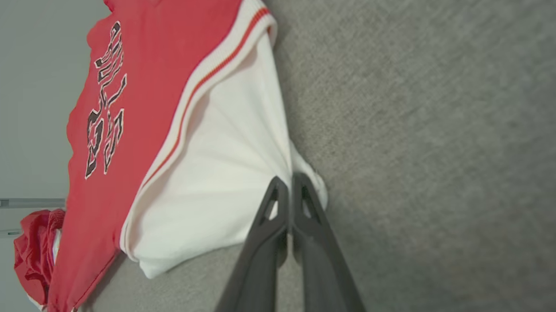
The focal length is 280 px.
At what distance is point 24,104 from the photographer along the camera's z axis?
704mm

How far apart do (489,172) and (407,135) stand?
0.064ft

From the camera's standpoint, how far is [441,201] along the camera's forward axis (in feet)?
0.21

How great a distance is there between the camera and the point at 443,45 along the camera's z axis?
6.6 centimetres

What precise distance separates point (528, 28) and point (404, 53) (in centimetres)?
2.6

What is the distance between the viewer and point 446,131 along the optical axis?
0.214 feet

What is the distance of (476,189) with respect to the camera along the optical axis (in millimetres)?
61

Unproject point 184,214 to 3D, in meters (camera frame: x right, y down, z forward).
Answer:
(-0.046, 0.029, 0.140)

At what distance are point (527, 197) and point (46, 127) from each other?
1.02 m

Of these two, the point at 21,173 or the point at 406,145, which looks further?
the point at 21,173

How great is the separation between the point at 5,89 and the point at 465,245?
924 mm

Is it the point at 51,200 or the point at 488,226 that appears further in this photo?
the point at 51,200

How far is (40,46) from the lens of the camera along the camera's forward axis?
0.60 m

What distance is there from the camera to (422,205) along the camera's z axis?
6.9cm

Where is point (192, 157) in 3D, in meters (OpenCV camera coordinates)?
(-0.041, 0.001, 0.137)

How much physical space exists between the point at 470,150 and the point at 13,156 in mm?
1124

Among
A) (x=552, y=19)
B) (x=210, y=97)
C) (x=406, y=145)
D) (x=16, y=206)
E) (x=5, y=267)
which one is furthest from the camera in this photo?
(x=16, y=206)

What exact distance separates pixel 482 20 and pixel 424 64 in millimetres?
14

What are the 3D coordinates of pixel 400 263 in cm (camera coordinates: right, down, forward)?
(3.2, 2.8, 7.3)

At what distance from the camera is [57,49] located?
62.9cm

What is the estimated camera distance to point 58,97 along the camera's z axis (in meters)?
0.73

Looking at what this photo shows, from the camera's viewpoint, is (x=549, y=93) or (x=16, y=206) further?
(x=16, y=206)

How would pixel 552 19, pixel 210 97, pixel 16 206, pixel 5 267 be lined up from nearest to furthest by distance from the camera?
pixel 552 19
pixel 210 97
pixel 5 267
pixel 16 206
